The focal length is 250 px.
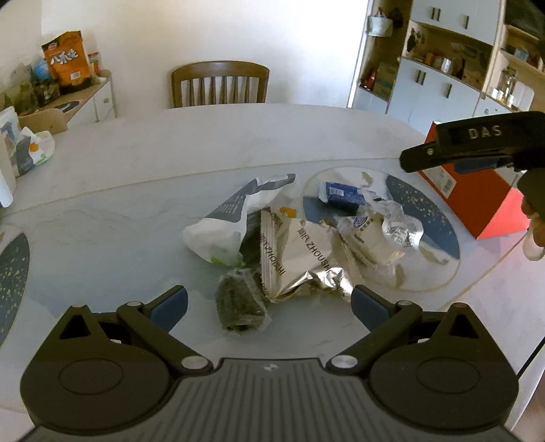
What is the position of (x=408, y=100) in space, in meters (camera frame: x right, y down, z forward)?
(1.421, -1.301, 2.113)

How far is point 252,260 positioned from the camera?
8.69 inches

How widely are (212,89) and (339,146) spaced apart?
2.894ft

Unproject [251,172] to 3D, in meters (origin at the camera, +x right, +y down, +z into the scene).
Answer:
(-0.028, -0.079, 0.364)

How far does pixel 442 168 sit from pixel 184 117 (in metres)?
0.53

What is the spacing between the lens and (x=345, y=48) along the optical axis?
1.12m

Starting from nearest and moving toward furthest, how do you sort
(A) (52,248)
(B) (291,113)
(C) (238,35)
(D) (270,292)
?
(D) (270,292)
(A) (52,248)
(B) (291,113)
(C) (238,35)

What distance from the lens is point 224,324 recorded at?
0.19 meters

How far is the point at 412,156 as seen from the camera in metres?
0.18

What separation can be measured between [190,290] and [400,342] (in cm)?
18.9

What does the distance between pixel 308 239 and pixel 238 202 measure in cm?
6.8

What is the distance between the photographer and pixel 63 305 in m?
0.18

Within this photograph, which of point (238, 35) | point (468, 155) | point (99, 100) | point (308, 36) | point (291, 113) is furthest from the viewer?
point (308, 36)

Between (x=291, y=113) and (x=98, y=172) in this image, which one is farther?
(x=291, y=113)

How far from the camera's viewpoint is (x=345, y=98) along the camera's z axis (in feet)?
4.46

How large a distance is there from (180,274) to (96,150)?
34.4 centimetres

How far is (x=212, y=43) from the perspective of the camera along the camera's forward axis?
92.4cm

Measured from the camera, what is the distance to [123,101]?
951mm

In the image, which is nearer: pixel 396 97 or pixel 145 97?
pixel 145 97

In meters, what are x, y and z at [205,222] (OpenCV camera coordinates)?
(-0.055, -0.004, 0.212)

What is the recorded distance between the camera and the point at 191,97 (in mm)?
1044

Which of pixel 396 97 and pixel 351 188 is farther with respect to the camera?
pixel 396 97

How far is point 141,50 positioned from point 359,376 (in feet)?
4.17
